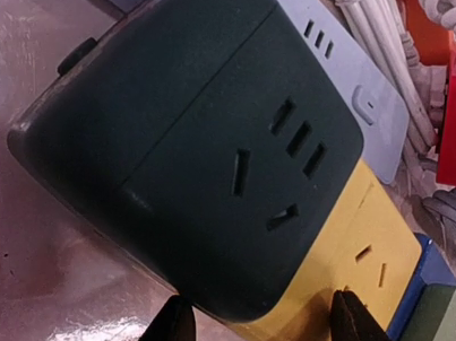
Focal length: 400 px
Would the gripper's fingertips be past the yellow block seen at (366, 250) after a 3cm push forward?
yes
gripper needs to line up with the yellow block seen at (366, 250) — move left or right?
right
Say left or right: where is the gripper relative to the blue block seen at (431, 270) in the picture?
left
